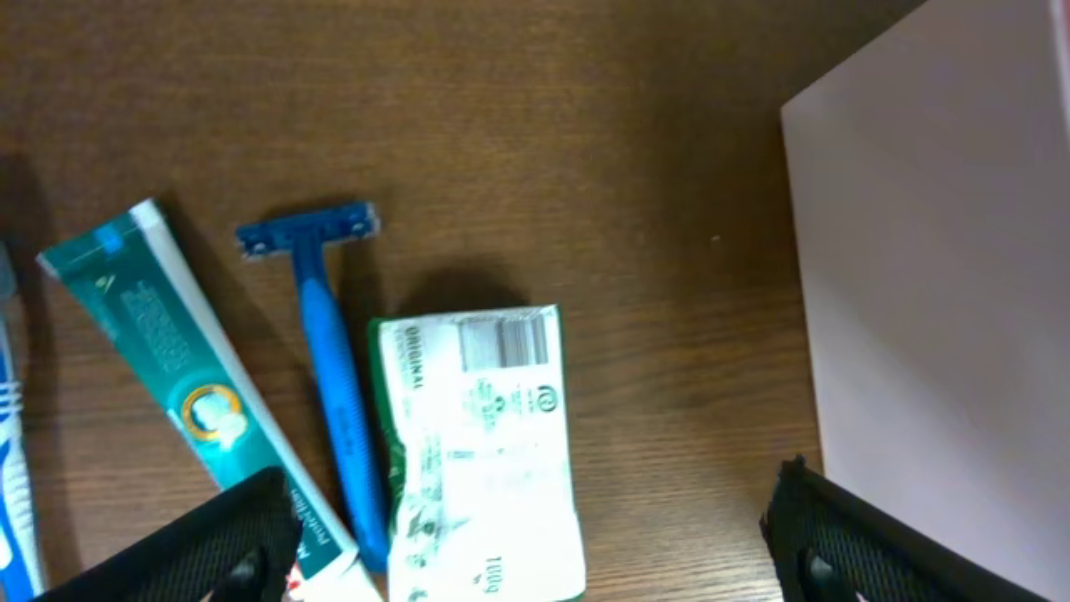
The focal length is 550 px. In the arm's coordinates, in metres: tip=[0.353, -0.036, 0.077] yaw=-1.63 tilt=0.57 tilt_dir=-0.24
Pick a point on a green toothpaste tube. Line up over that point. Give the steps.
Green toothpaste tube: pixel (121, 266)
Going straight down, the gripper lands at: (509, 444)
Offset right in the image ≈ -0.116 m
Offset up in the image ≈ 0.049 m
Image right, in the arm's axes = (cos(yaw), sin(yaw)) = (cos(-1.63), sin(-1.63)) = (-0.059, -0.998)
Image up, in the arm's axes = (-sin(yaw), cos(yaw)) = (0.998, -0.059)
Move = offset right × image right + offset up × image up = -0.116 × (-0.059, -0.998) + 0.049 × (0.998, -0.059) = (0.056, 0.113) m
Goal = tip + move = (0.353, -0.036) + (0.056, 0.113) = (0.409, 0.077) m
Length of the move = √(0.056² + 0.113²) = 0.126 m
Lined up before moving (within 0.02 m)? 0.126 ≥ 0.02, so no
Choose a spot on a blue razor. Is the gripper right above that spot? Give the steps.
Blue razor: pixel (298, 234)
Going straight down, the gripper lands at: (509, 444)
Offset right in the image ≈ -0.066 m
Offset up in the image ≈ 0.061 m
Image right, in the arm's axes = (cos(yaw), sin(yaw)) = (cos(-1.63), sin(-1.63)) = (-0.059, -0.998)
Image up, in the arm's axes = (-sin(yaw), cos(yaw)) = (0.998, -0.059)
Move = offset right × image right + offset up × image up = -0.066 × (-0.059, -0.998) + 0.061 × (0.998, -0.059) = (0.065, 0.062) m
Goal = tip + move = (0.353, -0.036) + (0.065, 0.062) = (0.418, 0.026) m
Length of the move = √(0.065² + 0.062²) = 0.090 m
Lined up (within 0.02 m)? 0.090 ≥ 0.02, so no
